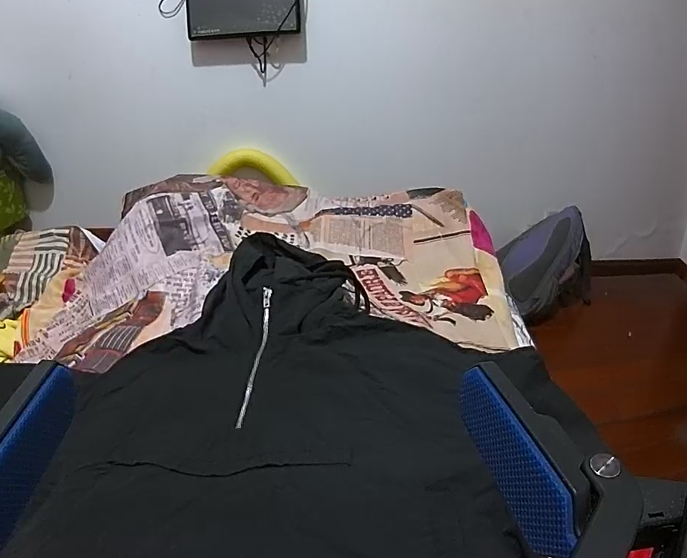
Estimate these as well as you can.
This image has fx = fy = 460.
Please tell me the depth of pixel column 554, row 281 as seen from the camera. No need to be exact. Don't use digits.
Fifty-nine inches.

Between pixel column 250, row 214 and pixel column 29, row 208, what's closest to the camera?
Pixel column 250, row 214.

What's the depth of pixel column 269, row 476 in this frame? No need to be exact. Don't use digits.
Fourteen inches.

Of the two, pixel column 40, row 18 and pixel column 555, row 454, which one is farther back?
Pixel column 40, row 18.

Where along the depth axis is pixel column 304, row 211, counting from the camera? No need to be exact. Don't use digits.
Thirty-seven inches.

Find the distance between pixel column 40, row 18 and pixel column 554, row 281. No need to be exact. Don't use digits.
Eighty-five inches.

